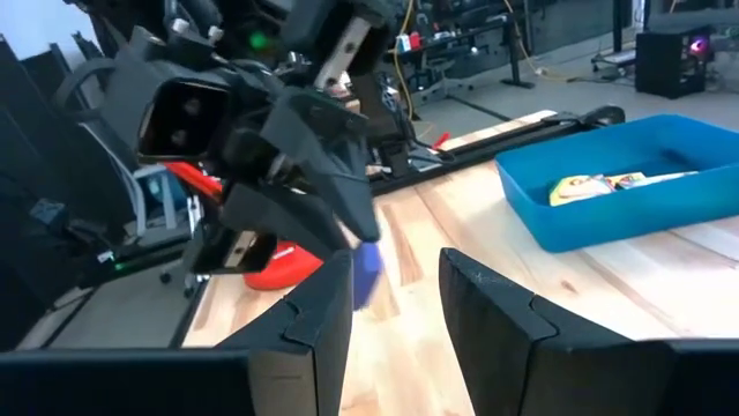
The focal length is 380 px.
Measured in the wrist cam image, the stick's vertical distance from the end effector's aim line is 0.021 m down.
For the fingers to line up with the stick, the hand should shift 0.011 m left.
Along the gripper's pointing direction, the stick lies ahead of the fingertips by 0.034 m.
